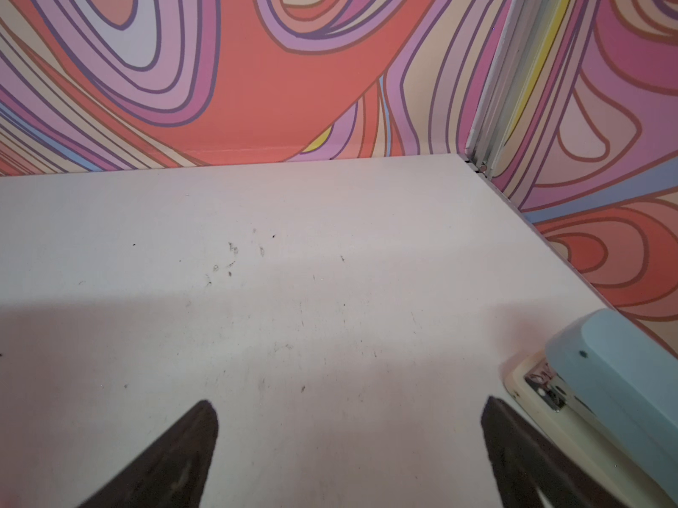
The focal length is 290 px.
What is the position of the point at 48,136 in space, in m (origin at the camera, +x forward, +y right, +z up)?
(0.360, -0.358, 0.136)

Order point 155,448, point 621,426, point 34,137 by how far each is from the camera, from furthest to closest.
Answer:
point 34,137 → point 621,426 → point 155,448

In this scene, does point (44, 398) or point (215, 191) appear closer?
point (44, 398)

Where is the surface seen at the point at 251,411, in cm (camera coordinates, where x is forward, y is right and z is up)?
(16.8, -5.1, -8.6)

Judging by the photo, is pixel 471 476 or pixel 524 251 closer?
pixel 471 476

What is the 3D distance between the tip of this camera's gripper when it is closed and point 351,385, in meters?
0.089

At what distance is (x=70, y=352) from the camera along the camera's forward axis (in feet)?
0.630

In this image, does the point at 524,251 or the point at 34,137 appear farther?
the point at 34,137

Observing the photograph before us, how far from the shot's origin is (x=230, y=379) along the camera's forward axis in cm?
18.1

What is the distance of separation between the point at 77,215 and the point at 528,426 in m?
0.393

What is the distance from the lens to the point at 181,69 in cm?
33.8

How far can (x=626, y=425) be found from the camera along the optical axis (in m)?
0.123

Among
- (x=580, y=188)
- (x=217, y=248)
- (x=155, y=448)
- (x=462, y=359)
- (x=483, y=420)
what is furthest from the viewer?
(x=580, y=188)

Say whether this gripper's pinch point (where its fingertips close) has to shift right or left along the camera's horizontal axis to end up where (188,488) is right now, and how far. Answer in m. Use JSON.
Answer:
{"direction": "left", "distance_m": 0.043}

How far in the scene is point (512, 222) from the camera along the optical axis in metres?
0.299

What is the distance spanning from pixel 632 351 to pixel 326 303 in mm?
174

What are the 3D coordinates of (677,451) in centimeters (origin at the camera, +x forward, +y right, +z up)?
(11.0, 13.4, -7.3)

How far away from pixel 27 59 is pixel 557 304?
571mm

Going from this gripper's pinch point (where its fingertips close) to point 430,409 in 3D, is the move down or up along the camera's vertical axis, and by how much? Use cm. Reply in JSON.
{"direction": "down", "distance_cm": 3.7}

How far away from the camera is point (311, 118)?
0.392 m

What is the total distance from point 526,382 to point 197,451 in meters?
0.177

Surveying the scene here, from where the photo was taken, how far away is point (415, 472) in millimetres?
148

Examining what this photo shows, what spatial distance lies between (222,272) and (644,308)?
0.382 m

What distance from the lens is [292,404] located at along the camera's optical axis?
6.73 inches

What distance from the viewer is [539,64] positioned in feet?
1.125

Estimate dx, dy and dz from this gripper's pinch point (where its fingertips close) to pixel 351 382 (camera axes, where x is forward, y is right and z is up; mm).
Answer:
(86, 7, -26)

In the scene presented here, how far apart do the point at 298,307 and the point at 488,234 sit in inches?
7.95
